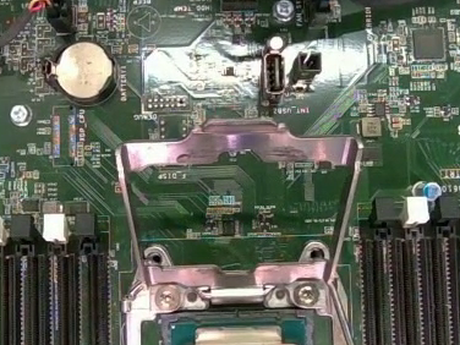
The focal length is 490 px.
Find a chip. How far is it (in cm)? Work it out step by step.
Location: (427, 39)
Opposite edges: (412, 44), (444, 44)
Span in pixels = 444 - 412 = 32 px
Real span ~ 1.1 cm
Depth = focal length * real span / span in pixels = 490 * 1.1 / 32 = 16.8 cm
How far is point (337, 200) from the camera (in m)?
0.171
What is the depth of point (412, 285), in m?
0.164
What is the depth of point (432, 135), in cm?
17.2
